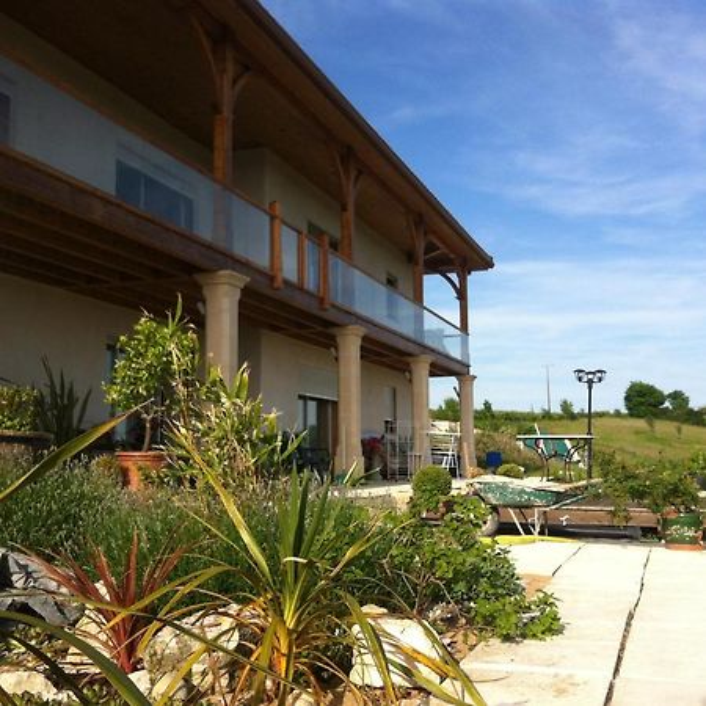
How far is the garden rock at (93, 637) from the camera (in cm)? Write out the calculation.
Edges: (91, 609), (73, 672)
Real size ≈ 32.1 cm
Size in the image = √((91 - 73)² + (672 - 609)²) = 66 px
Focal length ≈ 810 px
Depth = focal length × real size / size in the image = 810 × 32.1 / 66 = 394.0 cm
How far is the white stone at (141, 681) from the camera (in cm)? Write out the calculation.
Edges: (130, 673), (149, 695)
Real size ≈ 13.3 cm
Size in the image = √((149 - 130)² + (695 - 673)²) = 29 px
Depth = focal length × real size / size in the image = 810 × 13.3 / 29 = 371.5 cm
